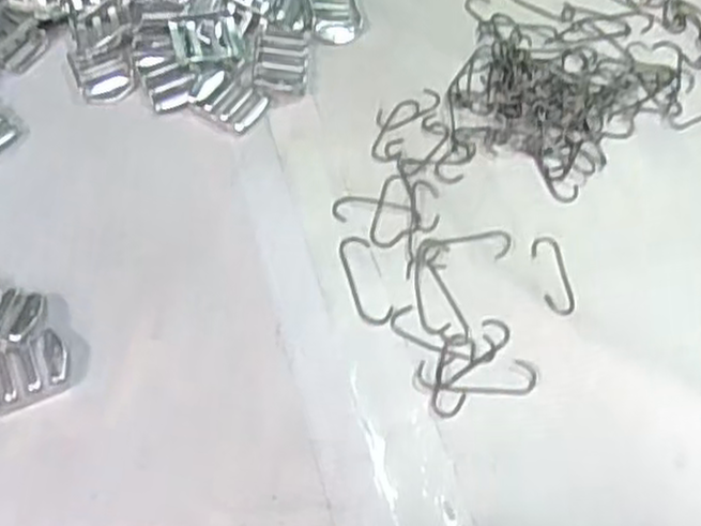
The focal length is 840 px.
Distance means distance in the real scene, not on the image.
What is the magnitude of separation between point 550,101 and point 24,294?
28.6cm

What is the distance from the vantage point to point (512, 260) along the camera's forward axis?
411 millimetres

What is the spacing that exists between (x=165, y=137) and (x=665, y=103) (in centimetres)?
27.1

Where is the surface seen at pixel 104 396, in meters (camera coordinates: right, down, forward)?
(-0.109, 0.059, 0.372)

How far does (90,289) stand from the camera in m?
0.399

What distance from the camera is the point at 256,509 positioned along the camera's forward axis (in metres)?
0.351

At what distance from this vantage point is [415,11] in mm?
489

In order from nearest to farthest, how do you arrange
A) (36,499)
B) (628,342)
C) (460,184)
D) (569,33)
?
(36,499), (628,342), (460,184), (569,33)

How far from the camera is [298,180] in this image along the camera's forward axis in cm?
43.1

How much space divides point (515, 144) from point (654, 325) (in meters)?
0.118

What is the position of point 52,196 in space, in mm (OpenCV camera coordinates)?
(-150, -34, 425)

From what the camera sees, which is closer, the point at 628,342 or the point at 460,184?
the point at 628,342

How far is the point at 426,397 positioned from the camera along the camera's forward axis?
37.5 cm

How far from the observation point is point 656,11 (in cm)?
49.1

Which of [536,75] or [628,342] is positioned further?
[536,75]

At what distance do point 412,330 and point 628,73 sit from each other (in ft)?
0.659

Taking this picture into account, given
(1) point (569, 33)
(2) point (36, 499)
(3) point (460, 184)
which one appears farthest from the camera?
(1) point (569, 33)

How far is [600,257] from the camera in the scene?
413 mm

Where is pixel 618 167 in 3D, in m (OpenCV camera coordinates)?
(0.140, -0.050, 0.439)

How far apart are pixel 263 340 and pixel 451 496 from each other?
0.109 m

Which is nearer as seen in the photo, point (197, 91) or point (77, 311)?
point (77, 311)

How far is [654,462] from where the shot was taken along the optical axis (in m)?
0.365
